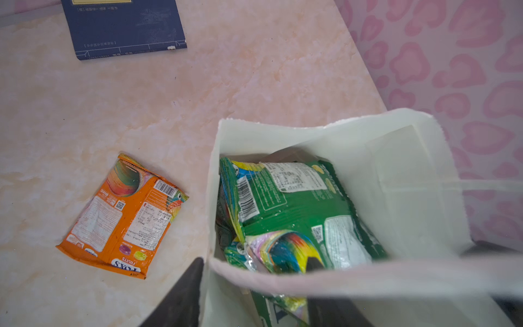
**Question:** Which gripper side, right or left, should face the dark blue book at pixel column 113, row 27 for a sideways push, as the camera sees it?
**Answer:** left

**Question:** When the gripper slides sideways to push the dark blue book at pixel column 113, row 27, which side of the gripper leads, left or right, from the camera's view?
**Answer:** left

